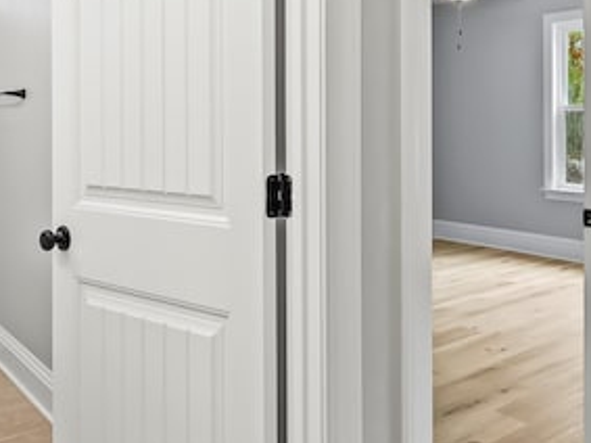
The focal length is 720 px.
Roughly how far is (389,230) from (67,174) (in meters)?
0.90

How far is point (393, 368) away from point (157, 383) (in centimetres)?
56

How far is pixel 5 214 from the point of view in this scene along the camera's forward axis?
3850 mm

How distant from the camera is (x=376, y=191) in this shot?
1561mm

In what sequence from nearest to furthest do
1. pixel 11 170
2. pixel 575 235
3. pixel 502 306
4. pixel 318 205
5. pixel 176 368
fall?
1. pixel 318 205
2. pixel 176 368
3. pixel 11 170
4. pixel 502 306
5. pixel 575 235

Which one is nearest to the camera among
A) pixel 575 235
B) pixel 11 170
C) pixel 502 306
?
pixel 11 170

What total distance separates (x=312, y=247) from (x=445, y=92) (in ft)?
19.9

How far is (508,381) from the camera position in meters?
3.54

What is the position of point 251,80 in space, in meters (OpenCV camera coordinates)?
(-0.09, -0.29, 1.49)

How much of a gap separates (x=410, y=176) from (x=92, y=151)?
0.83m

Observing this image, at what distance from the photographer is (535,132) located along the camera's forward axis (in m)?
6.38

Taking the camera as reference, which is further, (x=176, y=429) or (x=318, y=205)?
(x=176, y=429)

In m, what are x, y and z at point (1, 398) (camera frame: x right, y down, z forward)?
(-1.33, 0.78, 3.67)

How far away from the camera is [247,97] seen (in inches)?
59.0

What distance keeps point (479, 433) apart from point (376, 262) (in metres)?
1.71

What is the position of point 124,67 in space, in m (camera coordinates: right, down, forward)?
(-0.41, -0.38, 1.79)

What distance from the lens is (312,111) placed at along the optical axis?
1.44 meters

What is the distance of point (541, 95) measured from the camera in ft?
20.6

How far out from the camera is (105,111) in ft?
6.08

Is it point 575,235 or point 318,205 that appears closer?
point 318,205

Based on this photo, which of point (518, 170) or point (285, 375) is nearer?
point (285, 375)

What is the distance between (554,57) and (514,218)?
155 centimetres

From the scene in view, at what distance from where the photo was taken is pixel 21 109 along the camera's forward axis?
3533 mm
